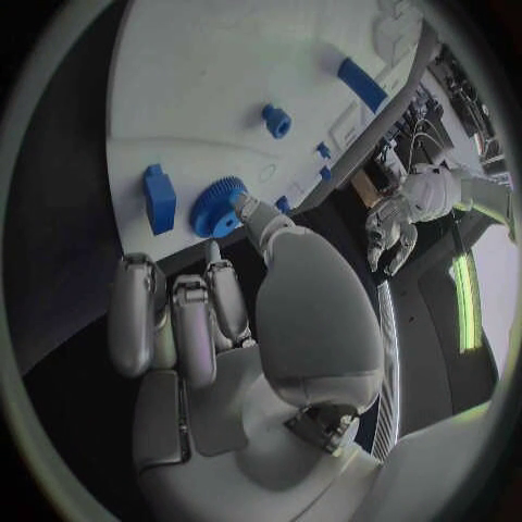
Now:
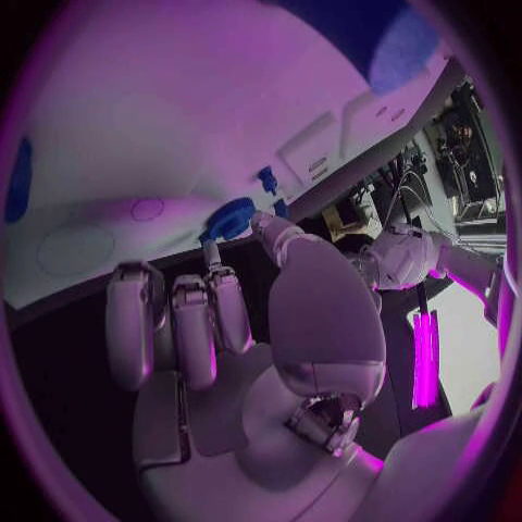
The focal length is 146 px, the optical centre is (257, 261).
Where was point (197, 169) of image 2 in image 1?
[295, 145]
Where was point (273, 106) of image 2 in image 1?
[330, 107]
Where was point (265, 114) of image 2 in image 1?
[327, 112]
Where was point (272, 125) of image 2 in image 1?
[328, 116]
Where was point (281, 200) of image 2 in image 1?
[325, 166]
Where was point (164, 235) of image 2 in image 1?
[261, 197]
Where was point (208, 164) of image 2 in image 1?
[299, 142]
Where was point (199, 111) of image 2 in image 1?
[305, 114]
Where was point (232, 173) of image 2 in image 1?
[307, 147]
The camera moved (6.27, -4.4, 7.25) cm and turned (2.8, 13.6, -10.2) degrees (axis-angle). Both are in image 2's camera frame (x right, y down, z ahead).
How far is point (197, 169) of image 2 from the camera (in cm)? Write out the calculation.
Match in image 1: (295, 145)
Lens distortion: too large to triangulate
Depth by eye ≈ 8.2 cm
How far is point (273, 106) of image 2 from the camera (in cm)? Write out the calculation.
Match in image 1: (330, 107)
Lens distortion: too large to triangulate
Depth by eye ≈ 6.5 cm
